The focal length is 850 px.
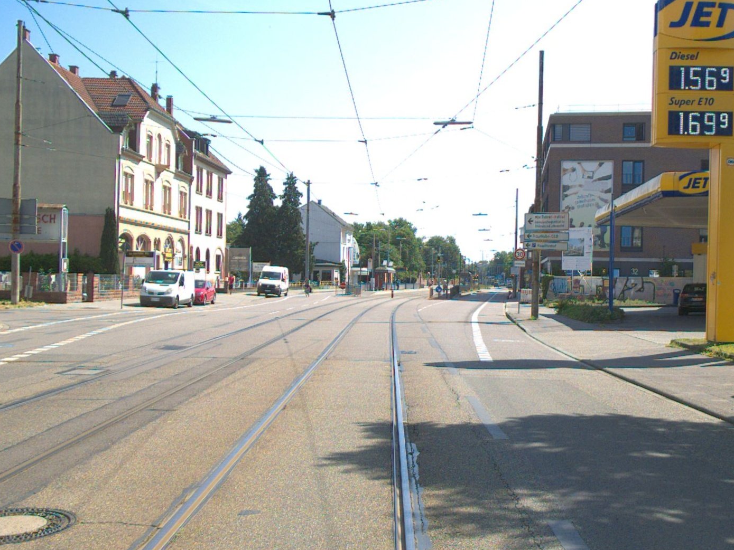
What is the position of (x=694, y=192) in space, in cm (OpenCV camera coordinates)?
(1228, -295, 3136)

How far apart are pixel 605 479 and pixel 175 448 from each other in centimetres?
370

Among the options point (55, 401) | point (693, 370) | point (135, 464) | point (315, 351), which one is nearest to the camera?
point (135, 464)

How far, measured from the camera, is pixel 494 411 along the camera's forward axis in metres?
9.85

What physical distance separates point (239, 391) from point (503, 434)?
14.1ft

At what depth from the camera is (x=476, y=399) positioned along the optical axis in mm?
10919

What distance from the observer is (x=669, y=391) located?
40.1 feet

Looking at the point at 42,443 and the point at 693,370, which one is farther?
the point at 693,370

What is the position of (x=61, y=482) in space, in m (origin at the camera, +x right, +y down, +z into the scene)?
(-2.22, 1.44, 6.36)

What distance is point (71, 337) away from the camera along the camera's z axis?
68.3ft

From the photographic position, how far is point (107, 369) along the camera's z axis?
560 inches

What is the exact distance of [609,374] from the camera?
48.1 ft

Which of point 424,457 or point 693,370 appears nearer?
point 424,457

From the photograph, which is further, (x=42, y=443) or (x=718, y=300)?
(x=718, y=300)

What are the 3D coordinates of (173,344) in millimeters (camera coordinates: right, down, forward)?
(-4365, 1503, 19660)

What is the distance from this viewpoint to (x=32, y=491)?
6.04m

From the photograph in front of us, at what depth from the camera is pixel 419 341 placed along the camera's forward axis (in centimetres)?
2196

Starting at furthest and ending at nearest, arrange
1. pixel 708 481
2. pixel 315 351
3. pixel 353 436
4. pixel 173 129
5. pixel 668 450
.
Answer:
pixel 173 129 > pixel 315 351 > pixel 353 436 > pixel 668 450 > pixel 708 481

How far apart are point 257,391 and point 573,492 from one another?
6150 millimetres

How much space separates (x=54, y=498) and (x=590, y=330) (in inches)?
946

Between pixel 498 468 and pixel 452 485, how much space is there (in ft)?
2.19

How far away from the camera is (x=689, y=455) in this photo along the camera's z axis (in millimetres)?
7507

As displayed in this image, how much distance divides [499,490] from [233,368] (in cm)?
890
